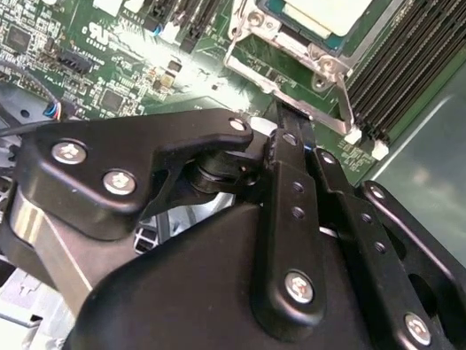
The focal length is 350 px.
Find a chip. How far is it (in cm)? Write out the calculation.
Pixel: (18, 39)
Edge pixels: (7, 35), (28, 44)
Span in the image = sqrt((28 - 7)^2 + (44 - 35)^2) = 23 px
Real span ≈ 1.2 cm
Depth = focal length * real span / span in the image = 350 * 1.2 / 23 = 18.3 cm
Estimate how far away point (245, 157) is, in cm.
11.1
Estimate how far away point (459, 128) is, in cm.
18.5
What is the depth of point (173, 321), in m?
0.05
